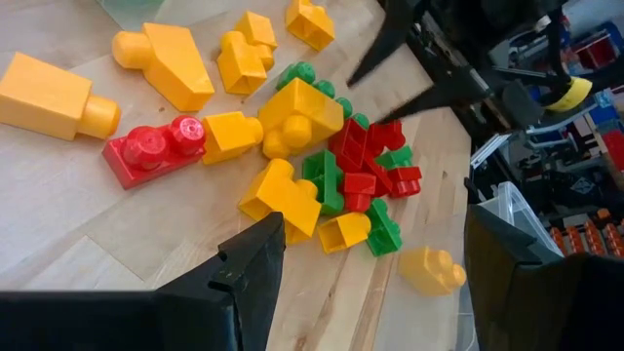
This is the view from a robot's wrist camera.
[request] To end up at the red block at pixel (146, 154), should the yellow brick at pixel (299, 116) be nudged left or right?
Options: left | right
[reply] left
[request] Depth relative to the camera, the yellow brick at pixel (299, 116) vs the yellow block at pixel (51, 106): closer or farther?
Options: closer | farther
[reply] farther
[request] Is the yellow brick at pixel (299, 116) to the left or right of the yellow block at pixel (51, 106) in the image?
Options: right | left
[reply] right
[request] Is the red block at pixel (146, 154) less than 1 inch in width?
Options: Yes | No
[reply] No
